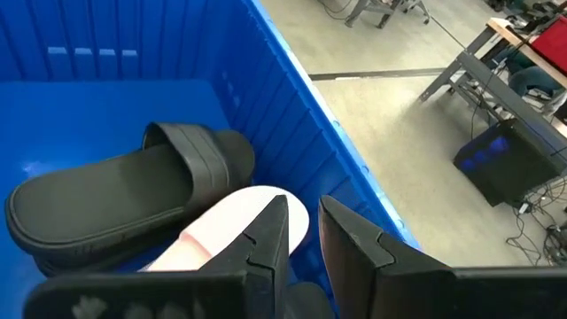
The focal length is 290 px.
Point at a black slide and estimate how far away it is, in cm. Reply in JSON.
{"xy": [93, 212], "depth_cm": 25.7}
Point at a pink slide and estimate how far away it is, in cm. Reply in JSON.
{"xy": [213, 230], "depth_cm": 28.2}
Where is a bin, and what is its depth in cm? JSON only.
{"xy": [115, 65], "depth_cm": 45.9}
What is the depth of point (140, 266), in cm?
32.9
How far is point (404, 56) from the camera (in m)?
3.393
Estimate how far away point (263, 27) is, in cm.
41.0
